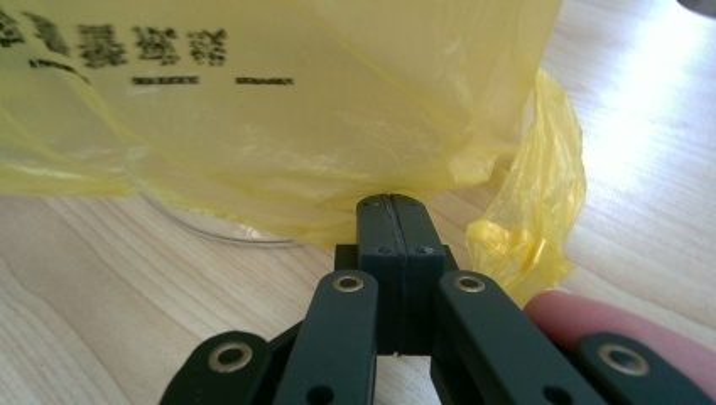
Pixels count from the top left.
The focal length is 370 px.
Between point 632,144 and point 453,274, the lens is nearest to point 453,274.
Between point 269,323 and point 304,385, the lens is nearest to point 304,385.
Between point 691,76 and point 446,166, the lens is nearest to point 446,166.
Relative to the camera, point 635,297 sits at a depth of 12.6 centimeters.
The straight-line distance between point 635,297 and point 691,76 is 16.4 centimeters.
